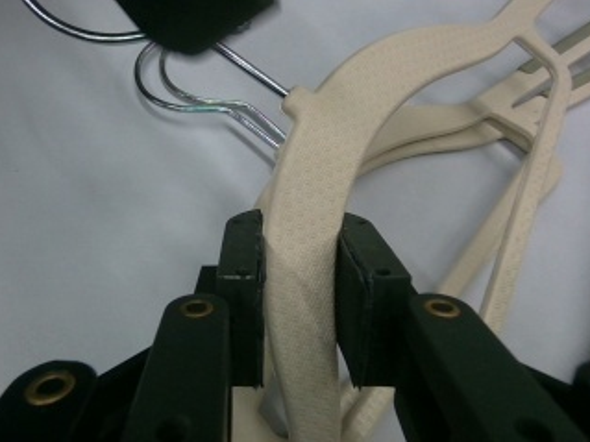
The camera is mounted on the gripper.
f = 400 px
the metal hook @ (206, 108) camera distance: 6 inches.
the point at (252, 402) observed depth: 4 inches.
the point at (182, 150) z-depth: 6 inches.
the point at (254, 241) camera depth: 3 inches.
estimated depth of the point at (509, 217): 6 inches.
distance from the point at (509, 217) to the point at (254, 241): 4 inches.
